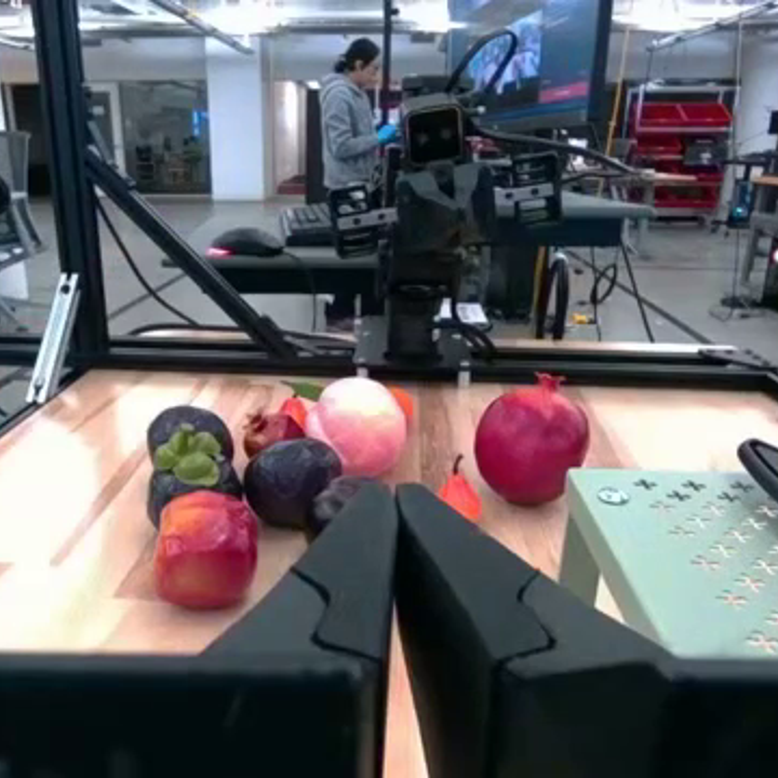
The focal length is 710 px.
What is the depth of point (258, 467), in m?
0.463
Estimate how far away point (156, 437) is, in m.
0.509
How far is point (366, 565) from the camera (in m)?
0.076
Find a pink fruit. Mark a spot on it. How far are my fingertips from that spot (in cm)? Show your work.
Where the fingertips would meet: pixel (396, 514), depth ~ 10.9 cm
Pink fruit: pixel (357, 422), depth ~ 50.6 cm
Forward = object depth - fingertip depth = 50.6 - 10.9 = 39.7 cm
Right of the fingertips ~ 1.1 cm
Down from the fingertips ~ 0.2 cm
Straight-line distance = sqrt(forward**2 + right**2 + down**2) = sqrt(39.7**2 + 1.1**2 + 0.2**2) = 39.7 cm
